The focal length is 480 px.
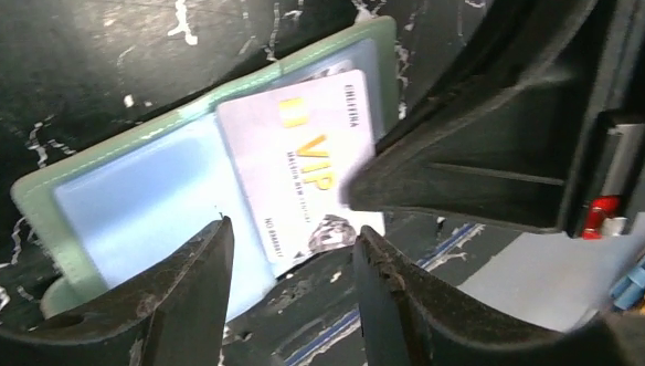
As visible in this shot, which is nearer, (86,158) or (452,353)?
(452,353)

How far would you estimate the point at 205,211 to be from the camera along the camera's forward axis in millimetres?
188

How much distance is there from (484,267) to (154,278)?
13.71 inches

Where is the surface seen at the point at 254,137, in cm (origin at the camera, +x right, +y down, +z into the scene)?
(-2.7, -1.8, 18.8)

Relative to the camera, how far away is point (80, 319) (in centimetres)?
6.9

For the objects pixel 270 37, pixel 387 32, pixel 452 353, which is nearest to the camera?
pixel 452 353

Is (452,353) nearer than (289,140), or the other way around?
(452,353)

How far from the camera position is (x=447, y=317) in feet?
0.245

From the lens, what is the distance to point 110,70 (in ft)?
0.481

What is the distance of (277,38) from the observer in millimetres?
181

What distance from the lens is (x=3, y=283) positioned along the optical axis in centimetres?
15.3

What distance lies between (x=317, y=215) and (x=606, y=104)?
0.401ft

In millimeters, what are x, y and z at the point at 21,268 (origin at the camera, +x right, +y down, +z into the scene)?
(-101, 29, 155)

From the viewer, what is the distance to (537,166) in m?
0.172

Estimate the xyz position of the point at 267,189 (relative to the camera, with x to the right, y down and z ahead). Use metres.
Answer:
(-0.023, 0.003, 0.200)

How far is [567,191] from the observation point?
0.168m

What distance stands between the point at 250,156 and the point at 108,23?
72 mm

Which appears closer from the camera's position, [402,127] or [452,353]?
[452,353]

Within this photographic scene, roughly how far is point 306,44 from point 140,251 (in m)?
0.103

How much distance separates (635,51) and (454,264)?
24.2 centimetres

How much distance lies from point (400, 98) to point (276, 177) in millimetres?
82

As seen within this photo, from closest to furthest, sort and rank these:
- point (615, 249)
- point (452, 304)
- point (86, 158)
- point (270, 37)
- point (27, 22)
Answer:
1. point (452, 304)
2. point (27, 22)
3. point (86, 158)
4. point (270, 37)
5. point (615, 249)

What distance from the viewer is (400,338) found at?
0.259 feet
